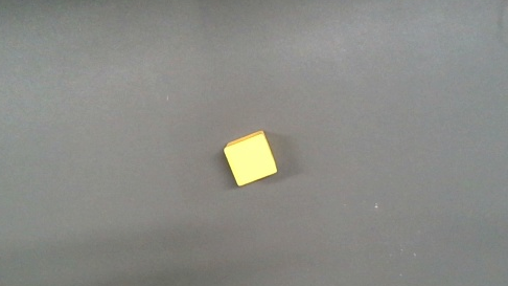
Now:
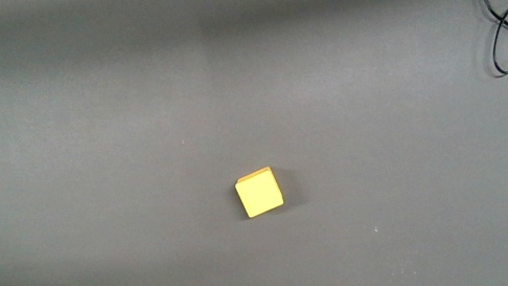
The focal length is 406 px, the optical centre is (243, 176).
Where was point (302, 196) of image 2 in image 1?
[297, 165]
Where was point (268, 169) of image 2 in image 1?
[261, 133]
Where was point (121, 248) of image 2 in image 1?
[95, 214]
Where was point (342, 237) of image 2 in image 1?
[339, 212]
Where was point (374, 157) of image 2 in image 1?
[380, 126]
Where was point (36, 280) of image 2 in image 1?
[0, 245]
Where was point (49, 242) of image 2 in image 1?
[15, 204]
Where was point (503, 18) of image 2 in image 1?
out of view
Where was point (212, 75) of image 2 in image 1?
[203, 24]
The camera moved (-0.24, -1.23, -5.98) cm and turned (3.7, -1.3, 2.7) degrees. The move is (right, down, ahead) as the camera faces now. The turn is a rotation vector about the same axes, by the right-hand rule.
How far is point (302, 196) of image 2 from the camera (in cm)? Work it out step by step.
In image 1: (297, 165)
Lens distortion: small
With the camera's turn undone = (297, 165) rotated by (-3.7, 1.3, -2.7) degrees = (306, 188)
Shift in y = 188 − 196 = -8 px, too small to triangulate
Depth by eye ≈ 59.4 cm
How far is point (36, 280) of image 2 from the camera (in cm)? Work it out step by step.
In image 1: (0, 245)
Lens distortion: small
With the camera's turn undone = (0, 245) rotated by (-3.7, 1.3, -2.7) degrees = (13, 282)
Shift in x = 13 − 36 = -23 px
Pixels from centre = 13 − 243 = -230 px
Depth = (focal length × move right − pixels from centre × move ahead) / shift = (406 × (-0.24) − (-230) × (-5.98)) / (-23) = (-97.44 − 1375.4) / (-23) = -1472.84 / (-23) = 64.0 cm
